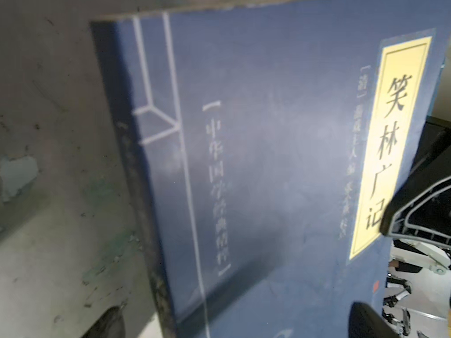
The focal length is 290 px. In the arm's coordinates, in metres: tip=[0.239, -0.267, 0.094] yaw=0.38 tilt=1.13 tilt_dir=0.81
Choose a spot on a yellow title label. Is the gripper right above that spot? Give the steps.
Yellow title label: at (403, 57)
Spot straight below the gripper: (233, 318)
Gap right in the image: about 0.044 m
Gap up in the image: about 0.080 m
Image right, in the arm's axes = (cos(yaw), sin(yaw)) = (cos(0.38), sin(0.38)) = (0.929, 0.371)
Image up, in the arm's axes = (-sin(yaw), cos(yaw)) = (-0.371, 0.929)
Move = gap right * image right + gap up * image up = 0.044 * (0.929, 0.371) + 0.080 * (-0.371, 0.929) = (0.011, 0.091) m
New position = tip + move = (0.239, -0.267) + (0.011, 0.091) = (0.250, -0.176) m
Length of the move = sqrt(0.011^2 + 0.091^2) = 0.092 m
Lined up (within 0.02 m)? 0.092 >= 0.02, so no
